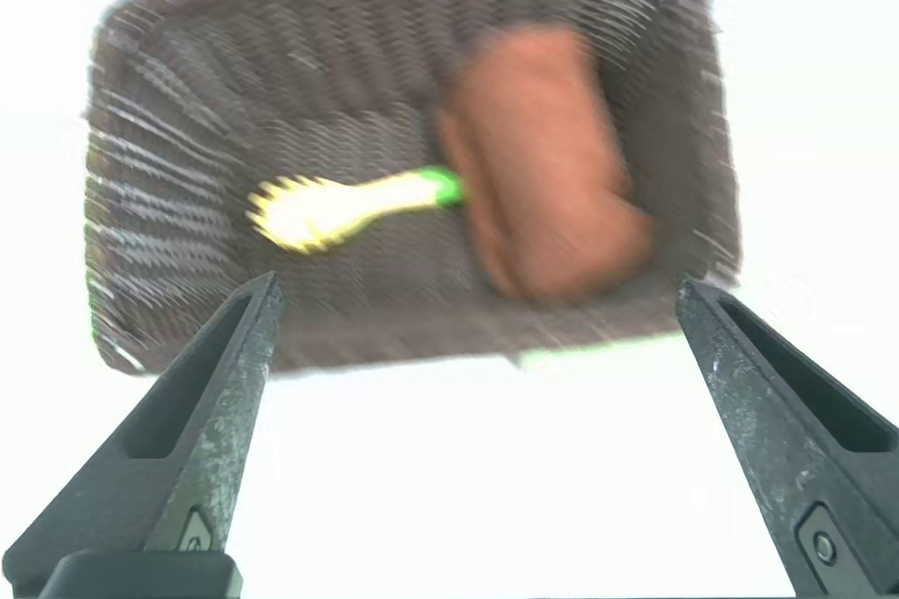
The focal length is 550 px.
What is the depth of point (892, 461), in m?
0.070
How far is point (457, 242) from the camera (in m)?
0.328
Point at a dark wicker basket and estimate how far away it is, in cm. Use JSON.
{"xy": [254, 89], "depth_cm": 33.1}
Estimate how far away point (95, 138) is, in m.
0.263
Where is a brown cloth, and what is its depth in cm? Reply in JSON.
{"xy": [528, 138], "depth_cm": 25.7}
